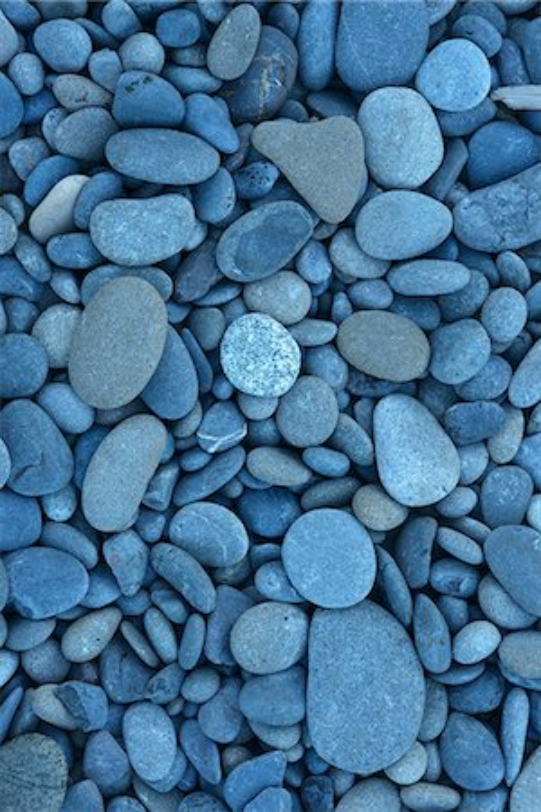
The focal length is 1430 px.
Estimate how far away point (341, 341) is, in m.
0.74
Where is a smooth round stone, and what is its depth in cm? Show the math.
Location: (363, 688)
Opposite edges: (357, 605), (368, 773)
Apparent span = √((368 − 357)² + (773 − 605)²) = 168 px
Real span ≈ 8.5 cm
Depth = focal length × real span / apparent span = 1430 × 8.5 / 168 = 72.4 cm
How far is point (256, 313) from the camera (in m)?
0.74
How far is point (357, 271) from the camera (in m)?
0.74
